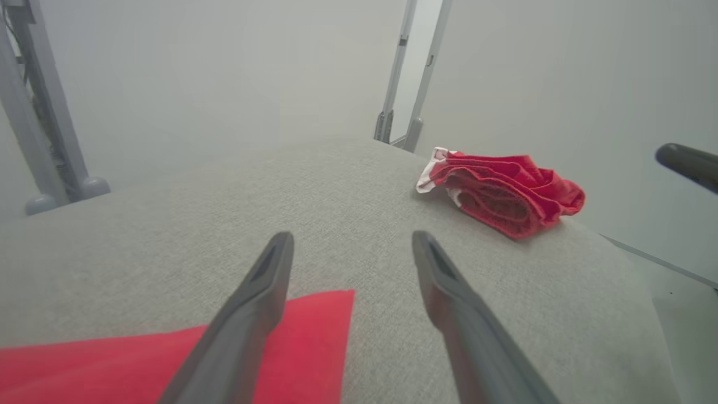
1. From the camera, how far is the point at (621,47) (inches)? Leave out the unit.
31.1
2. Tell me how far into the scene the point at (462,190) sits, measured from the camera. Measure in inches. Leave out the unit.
12.5
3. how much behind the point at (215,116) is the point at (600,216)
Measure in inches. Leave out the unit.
12.0
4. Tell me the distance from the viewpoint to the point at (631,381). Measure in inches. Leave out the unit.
7.6
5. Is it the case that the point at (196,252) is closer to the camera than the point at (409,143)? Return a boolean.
true
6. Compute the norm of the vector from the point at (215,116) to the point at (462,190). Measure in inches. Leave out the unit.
21.3
